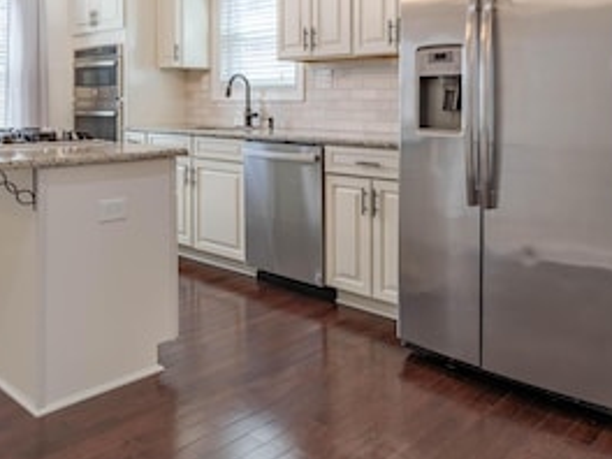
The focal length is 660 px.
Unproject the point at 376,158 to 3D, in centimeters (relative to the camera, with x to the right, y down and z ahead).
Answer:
(36, -39, 353)

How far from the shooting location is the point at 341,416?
2603mm

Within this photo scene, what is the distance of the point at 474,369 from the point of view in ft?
9.97

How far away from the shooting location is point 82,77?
17.5ft

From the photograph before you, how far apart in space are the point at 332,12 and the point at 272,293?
173 centimetres

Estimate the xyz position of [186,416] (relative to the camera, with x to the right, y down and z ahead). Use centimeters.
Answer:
(-46, 67, 253)

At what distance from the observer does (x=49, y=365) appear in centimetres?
248

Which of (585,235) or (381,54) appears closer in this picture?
(585,235)

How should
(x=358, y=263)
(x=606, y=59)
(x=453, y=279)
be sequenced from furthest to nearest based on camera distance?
(x=358, y=263)
(x=453, y=279)
(x=606, y=59)

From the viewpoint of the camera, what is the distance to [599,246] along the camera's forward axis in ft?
8.44

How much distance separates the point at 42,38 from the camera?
16.8 feet

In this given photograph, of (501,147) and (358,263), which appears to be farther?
(358,263)

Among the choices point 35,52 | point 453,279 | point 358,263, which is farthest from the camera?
point 35,52

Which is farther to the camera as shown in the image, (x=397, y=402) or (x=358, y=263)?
(x=358, y=263)

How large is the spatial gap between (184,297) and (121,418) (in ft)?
4.76

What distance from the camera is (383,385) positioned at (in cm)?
288

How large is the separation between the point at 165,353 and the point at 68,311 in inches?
26.6

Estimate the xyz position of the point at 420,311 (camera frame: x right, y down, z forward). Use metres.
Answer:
(0.49, 0.35, 3.10)

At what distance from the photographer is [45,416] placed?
2466 mm

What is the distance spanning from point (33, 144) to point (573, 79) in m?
2.28

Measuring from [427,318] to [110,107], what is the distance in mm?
3187

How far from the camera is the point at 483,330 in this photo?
290 centimetres

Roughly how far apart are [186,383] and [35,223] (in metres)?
0.92
